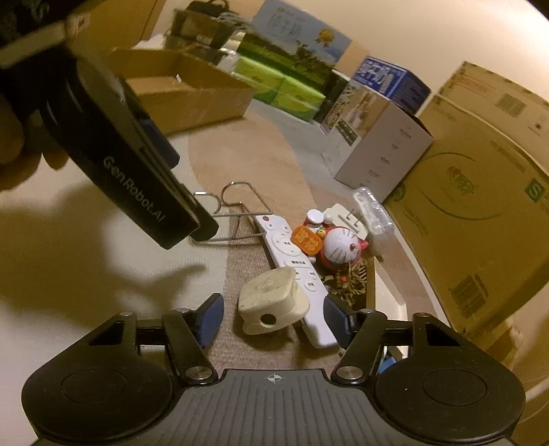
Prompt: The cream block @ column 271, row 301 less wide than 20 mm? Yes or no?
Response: no

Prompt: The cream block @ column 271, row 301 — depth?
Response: That's 124 mm.

